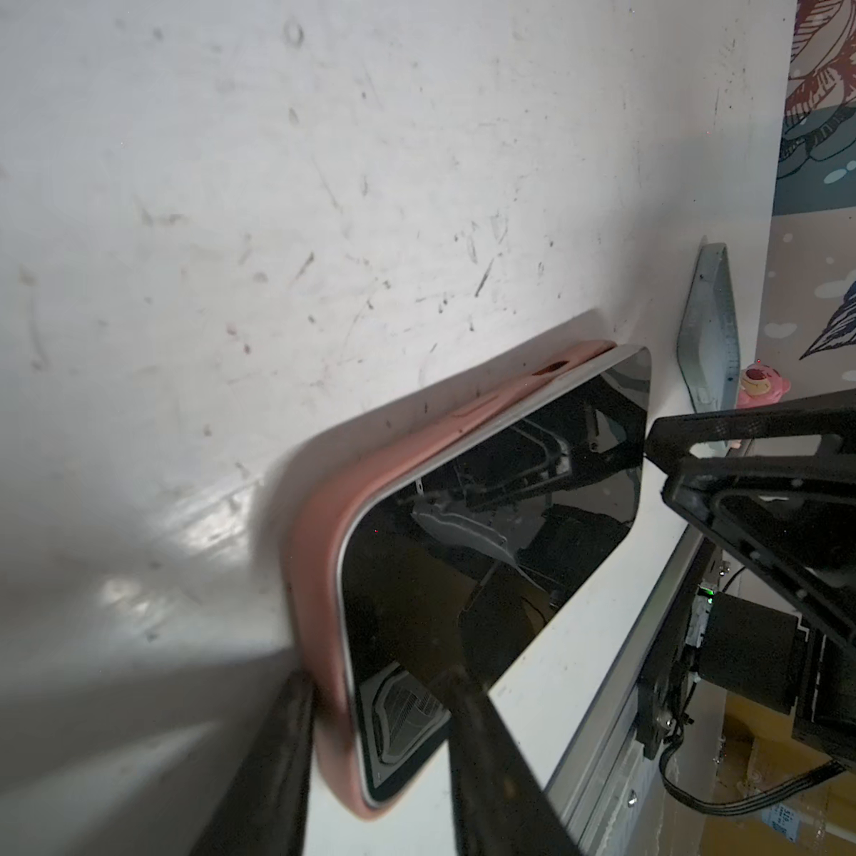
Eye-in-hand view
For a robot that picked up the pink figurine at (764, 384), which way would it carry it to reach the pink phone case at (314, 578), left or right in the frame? left
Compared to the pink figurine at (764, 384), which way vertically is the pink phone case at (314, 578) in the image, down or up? down
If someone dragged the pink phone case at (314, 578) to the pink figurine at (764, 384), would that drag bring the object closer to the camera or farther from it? farther
